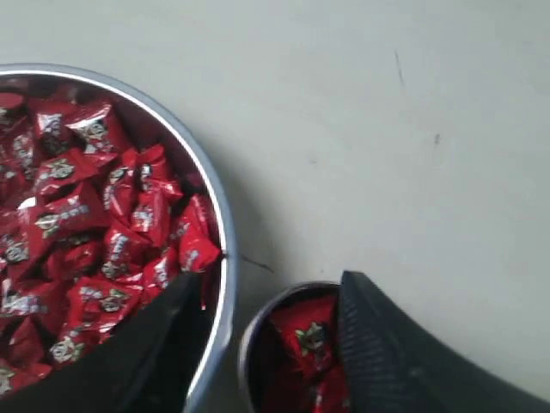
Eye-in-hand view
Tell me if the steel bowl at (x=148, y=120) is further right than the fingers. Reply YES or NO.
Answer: NO
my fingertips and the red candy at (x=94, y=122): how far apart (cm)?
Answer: Around 17.6 cm
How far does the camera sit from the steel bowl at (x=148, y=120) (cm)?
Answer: Around 24.0 cm
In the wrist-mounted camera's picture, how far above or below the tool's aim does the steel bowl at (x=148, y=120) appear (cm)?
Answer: 2.4 cm up
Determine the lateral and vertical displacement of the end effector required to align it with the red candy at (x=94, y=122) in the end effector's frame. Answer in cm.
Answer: 10.0 cm left, 2.2 cm up
